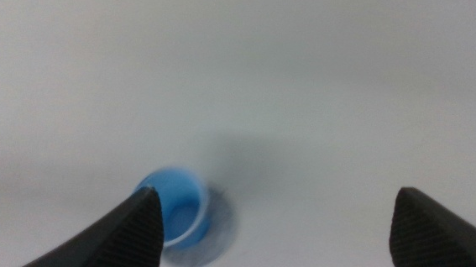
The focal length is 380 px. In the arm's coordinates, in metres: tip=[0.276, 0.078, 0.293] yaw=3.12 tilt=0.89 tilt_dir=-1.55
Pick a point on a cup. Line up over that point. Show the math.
Cup: at (180, 188)
Spot straight below the gripper: below the picture
Offset right in the picture ≈ -0.097 m
Offset up in the picture ≈ 0.103 m
Picture right, in the arm's axes = (cos(yaw), sin(yaw)) = (cos(3.12), sin(3.12)) = (-1.000, 0.022)
Picture up, in the arm's axes = (-sin(yaw), cos(yaw)) = (-0.022, -1.000)
Move = offset right × picture right + offset up × picture up = -0.097 × (-1.000, 0.022) + 0.103 × (-0.022, -1.000) = (0.095, -0.105) m
Goal = tip + move = (0.276, 0.078) + (0.095, -0.105) = (0.371, -0.027) m
Distance to move = √(0.095² + (-0.105)²) = 0.142 m
Lined up before the move (within 0.02 m)? 0.142 ≥ 0.02, so no
